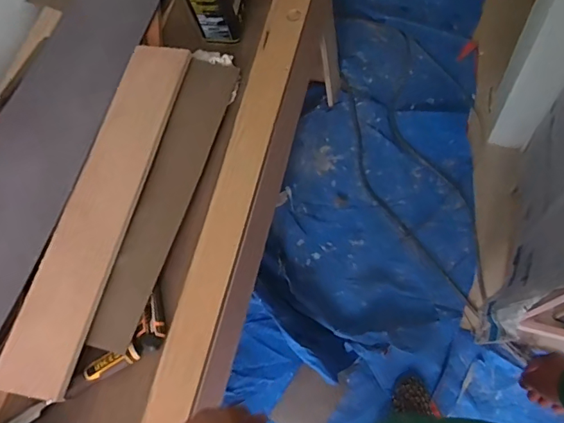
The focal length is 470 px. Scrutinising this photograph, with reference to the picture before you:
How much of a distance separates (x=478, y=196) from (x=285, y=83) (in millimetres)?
765

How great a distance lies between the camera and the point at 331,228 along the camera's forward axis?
1494mm

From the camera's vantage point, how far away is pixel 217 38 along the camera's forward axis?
1037 millimetres

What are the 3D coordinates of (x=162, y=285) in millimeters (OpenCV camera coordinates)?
(-203, 128, 875)

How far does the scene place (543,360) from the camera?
667 millimetres

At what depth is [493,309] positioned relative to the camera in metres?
1.135

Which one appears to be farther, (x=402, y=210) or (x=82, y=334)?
(x=402, y=210)

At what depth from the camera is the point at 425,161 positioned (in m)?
1.500

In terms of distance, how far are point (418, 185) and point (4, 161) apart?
1075 mm

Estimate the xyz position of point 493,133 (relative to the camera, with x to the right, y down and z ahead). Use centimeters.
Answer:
(69.7, -25.7, 145.6)

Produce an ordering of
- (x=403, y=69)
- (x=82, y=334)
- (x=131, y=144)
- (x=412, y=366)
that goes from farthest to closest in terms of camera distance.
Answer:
(x=403, y=69) → (x=412, y=366) → (x=131, y=144) → (x=82, y=334)

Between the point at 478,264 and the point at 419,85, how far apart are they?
2.151ft

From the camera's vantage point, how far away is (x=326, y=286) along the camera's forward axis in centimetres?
141.5

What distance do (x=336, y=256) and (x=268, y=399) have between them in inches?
17.49

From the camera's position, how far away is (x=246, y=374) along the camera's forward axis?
1.356 meters

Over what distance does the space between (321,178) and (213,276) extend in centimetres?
76.9

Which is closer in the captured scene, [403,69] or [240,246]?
[240,246]

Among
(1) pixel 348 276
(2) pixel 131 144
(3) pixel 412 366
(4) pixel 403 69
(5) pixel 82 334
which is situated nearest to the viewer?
(5) pixel 82 334

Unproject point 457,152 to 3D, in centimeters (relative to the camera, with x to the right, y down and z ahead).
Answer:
(57.3, -19.2, 146.4)

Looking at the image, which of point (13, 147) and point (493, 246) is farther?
point (493, 246)

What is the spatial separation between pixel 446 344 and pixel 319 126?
2.616ft

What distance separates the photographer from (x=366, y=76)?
5.506ft

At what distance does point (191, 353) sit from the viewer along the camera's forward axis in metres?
0.827
